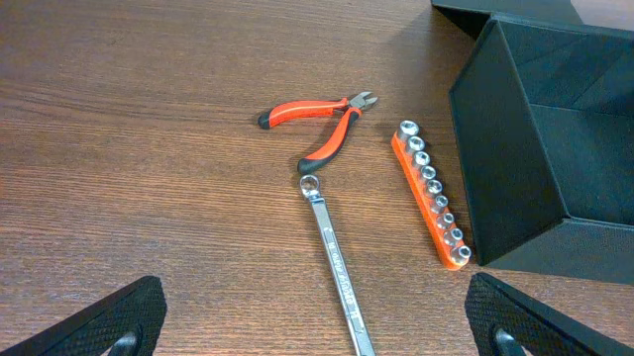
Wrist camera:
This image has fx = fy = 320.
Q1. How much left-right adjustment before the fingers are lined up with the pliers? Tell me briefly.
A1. From here, 2.2cm left.

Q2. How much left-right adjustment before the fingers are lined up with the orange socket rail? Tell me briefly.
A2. From here, 8.8cm right.

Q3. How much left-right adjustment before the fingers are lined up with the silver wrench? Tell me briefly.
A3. From here, 0.6cm left.

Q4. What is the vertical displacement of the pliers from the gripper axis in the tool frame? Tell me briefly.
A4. Shift 0.3cm up to line up.

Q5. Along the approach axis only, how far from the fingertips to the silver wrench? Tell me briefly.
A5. Looks like 15.1cm.

